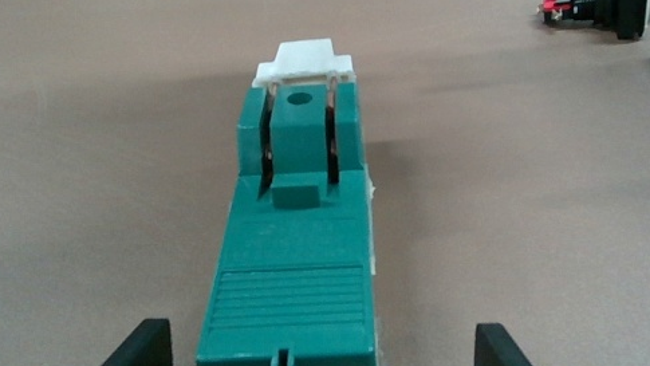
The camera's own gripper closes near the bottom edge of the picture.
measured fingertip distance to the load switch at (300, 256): 4.0 centimetres.
